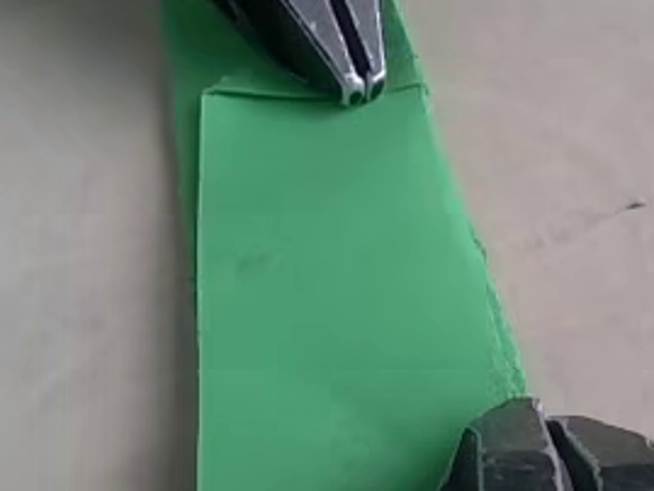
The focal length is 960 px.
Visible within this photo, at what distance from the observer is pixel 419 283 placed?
11.9 cm

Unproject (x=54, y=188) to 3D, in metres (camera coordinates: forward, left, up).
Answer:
(0.149, 0.039, 0.008)

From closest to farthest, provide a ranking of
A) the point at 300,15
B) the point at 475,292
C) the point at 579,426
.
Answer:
1. the point at 579,426
2. the point at 475,292
3. the point at 300,15

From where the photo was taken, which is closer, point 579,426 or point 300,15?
point 579,426

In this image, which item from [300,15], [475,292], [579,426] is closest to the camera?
[579,426]

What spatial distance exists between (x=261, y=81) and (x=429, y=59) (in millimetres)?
26

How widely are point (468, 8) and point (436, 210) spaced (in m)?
0.048

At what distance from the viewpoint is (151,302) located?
13.0 cm

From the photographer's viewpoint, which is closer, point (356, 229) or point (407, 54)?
point (356, 229)

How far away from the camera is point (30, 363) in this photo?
128 millimetres

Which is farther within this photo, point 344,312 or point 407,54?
point 407,54

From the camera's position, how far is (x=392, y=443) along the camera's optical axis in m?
0.103

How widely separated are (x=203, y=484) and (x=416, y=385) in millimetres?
26

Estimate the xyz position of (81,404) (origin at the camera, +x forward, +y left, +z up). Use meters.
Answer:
(0.122, 0.030, -0.020)

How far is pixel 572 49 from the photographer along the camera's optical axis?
5.80 inches

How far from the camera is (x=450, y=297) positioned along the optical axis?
0.382 ft

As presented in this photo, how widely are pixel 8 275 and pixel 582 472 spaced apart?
0.090m

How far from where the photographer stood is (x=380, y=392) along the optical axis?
108 mm

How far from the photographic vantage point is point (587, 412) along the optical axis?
105 millimetres

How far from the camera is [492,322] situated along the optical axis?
4.46 inches

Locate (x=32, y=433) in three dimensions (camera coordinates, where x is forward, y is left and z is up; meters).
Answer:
(0.120, 0.035, -0.023)

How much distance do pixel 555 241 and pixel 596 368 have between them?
0.068 ft

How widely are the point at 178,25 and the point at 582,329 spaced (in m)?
0.090
